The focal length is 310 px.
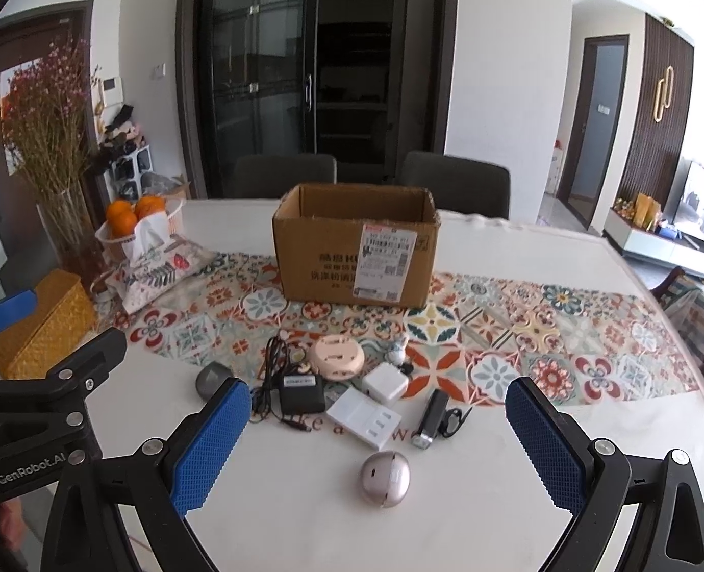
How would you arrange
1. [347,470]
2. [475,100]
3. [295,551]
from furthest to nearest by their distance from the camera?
[475,100] > [347,470] > [295,551]

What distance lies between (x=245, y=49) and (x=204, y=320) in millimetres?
1703

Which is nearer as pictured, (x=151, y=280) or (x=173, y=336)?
(x=173, y=336)

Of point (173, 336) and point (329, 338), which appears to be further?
point (173, 336)

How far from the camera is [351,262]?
45.6 centimetres

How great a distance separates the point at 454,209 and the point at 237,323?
2.499 ft

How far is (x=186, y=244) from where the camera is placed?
1.887 feet

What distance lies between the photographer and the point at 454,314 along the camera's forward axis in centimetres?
49.4

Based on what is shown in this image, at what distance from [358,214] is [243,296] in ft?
0.829

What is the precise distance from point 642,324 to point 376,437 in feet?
1.963

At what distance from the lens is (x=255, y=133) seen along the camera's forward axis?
1681 millimetres

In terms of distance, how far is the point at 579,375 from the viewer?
14.67 inches

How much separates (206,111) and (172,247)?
5.118 feet

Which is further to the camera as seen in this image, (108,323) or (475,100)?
(475,100)

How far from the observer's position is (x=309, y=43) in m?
1.297

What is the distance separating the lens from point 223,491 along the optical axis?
0.888 feet

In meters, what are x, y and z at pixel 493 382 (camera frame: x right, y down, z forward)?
(0.189, 0.132, 0.381)

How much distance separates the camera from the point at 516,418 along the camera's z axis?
0.095 meters

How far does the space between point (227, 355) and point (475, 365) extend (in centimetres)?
35.6

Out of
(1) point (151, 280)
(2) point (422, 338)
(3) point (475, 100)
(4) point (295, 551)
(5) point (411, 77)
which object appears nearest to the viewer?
(4) point (295, 551)

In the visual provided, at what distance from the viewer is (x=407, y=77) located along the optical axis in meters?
1.449

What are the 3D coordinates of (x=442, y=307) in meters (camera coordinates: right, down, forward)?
(0.149, 0.036, 0.508)

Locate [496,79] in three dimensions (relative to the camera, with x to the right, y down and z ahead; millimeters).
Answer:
(680, -1019, 1174)
